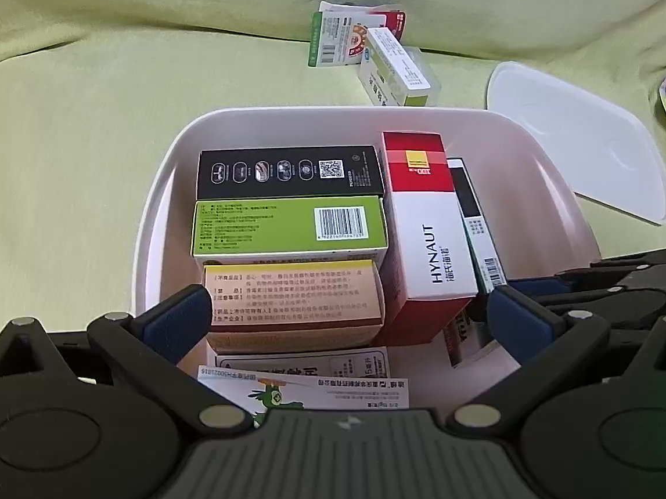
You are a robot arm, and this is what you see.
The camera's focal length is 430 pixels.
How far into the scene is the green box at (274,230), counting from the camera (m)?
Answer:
approximately 0.262 m
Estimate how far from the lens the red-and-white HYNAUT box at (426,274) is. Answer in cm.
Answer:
approximately 25.1 cm
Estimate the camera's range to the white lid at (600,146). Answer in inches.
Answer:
approximately 20.2 in
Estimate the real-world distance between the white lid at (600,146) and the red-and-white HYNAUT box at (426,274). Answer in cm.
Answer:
approximately 40.4 cm
